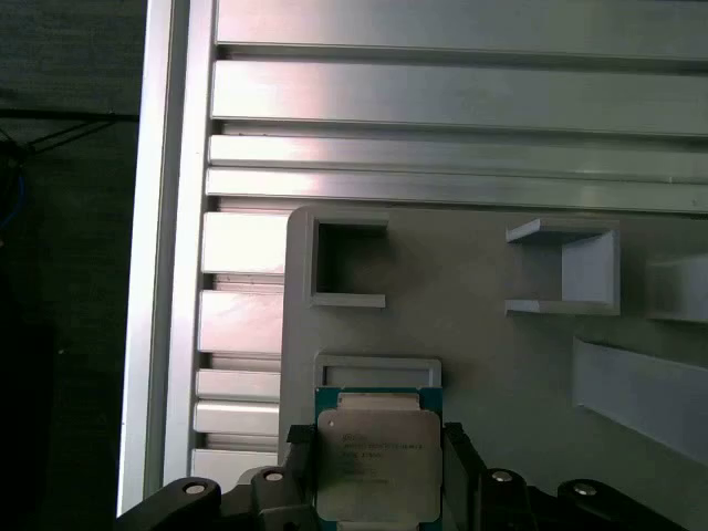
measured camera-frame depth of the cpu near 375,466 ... 14.8 centimetres
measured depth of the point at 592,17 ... 22.5 centimetres
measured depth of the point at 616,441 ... 20.9 centimetres
